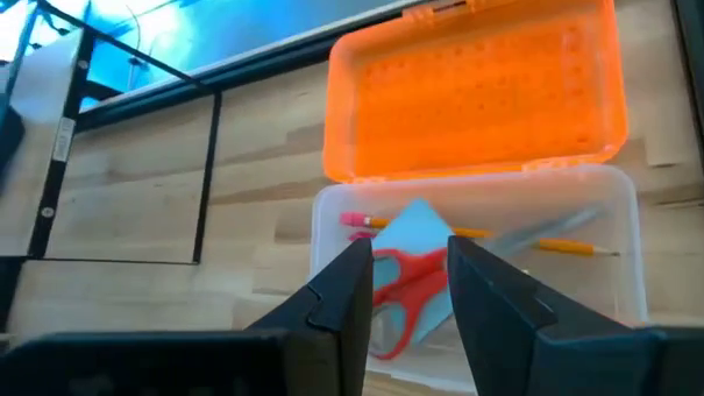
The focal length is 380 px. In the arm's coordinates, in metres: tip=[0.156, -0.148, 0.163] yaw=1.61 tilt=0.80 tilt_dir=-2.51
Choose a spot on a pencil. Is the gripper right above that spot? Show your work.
Pencil: pixel (353, 219)
Going straight down, the gripper lands at: (523, 278)
Error right in the image ≈ -0.127 m
Error up in the image ≈ 0.049 m
Image right, in the arm's axes = (cos(yaw), sin(yaw)) = (cos(1.61), sin(1.61)) = (-0.039, 0.999)
Image up, in the arm's axes = (-sin(yaw), cos(yaw)) = (-0.999, -0.039)
Move = error right * image right + error up * image up = -0.127 * (-0.039, 0.999) + 0.049 * (-0.999, -0.039) = (-0.044, -0.129) m
Target = tip + move = (0.156, -0.148) + (-0.044, -0.129) = (0.112, -0.277) m
Length of the move = sqrt((-0.044)^2 + (-0.129)^2) = 0.136 m
Lined up (within 0.02 m)? 0.136 >= 0.02, so no
